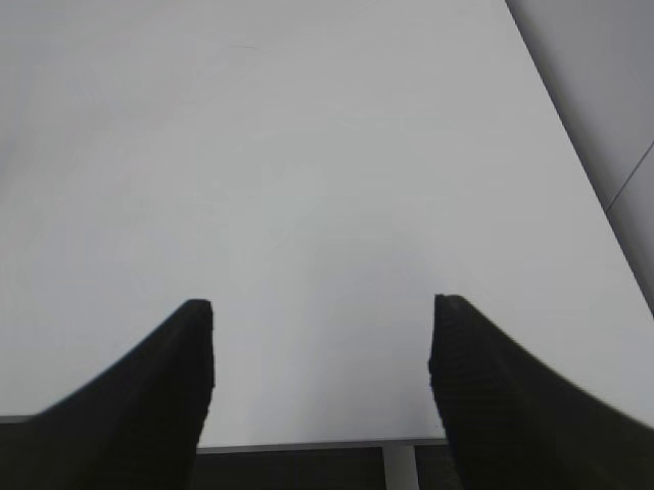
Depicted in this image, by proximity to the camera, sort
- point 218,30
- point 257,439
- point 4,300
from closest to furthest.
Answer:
point 257,439
point 4,300
point 218,30

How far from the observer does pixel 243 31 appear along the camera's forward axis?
1.881ft

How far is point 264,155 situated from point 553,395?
1.335 feet

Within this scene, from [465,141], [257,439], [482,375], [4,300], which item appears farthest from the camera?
[465,141]

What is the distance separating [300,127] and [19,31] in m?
0.351

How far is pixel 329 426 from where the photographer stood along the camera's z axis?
325 millimetres

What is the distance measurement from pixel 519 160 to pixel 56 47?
497 mm

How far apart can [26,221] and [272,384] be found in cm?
25.1

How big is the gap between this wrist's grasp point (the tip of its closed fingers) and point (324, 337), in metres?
0.245

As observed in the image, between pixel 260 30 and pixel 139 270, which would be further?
pixel 260 30

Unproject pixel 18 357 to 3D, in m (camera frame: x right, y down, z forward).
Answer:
(-0.215, 0.091, 0.350)

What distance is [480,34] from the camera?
22.66 inches

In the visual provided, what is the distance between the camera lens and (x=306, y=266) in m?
0.394

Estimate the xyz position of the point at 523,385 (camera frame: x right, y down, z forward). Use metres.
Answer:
(0.031, 0.025, 0.080)

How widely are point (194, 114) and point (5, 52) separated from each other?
0.773 feet

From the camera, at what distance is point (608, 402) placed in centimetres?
33.3

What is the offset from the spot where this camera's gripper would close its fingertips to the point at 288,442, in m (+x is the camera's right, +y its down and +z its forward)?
(-0.025, 0.112, 0.199)

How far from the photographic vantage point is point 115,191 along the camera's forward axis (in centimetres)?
43.7

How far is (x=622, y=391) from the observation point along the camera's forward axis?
0.338 metres

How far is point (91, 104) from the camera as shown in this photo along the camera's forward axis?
19.60 inches

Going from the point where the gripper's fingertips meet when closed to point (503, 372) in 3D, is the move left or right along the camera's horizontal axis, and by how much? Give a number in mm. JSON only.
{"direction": "right", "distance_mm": 30}

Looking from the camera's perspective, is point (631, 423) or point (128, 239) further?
point (128, 239)

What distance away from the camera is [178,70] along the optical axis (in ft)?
1.742

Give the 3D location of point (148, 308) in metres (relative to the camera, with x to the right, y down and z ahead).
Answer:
(-0.134, 0.061, 0.373)

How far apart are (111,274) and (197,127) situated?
0.550 ft

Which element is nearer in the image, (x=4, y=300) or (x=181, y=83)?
(x=4, y=300)

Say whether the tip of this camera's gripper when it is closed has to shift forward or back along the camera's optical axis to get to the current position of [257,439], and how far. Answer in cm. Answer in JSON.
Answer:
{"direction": "forward", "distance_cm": 20.0}
